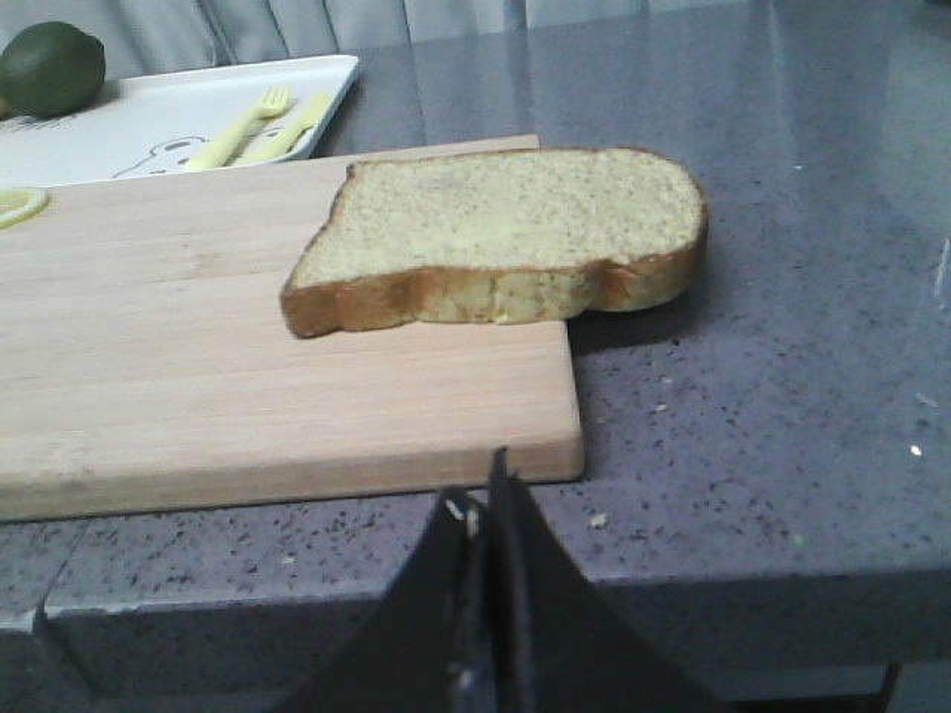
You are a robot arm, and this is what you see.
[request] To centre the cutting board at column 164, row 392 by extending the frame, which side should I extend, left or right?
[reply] left
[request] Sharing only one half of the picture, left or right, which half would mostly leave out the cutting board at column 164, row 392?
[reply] right
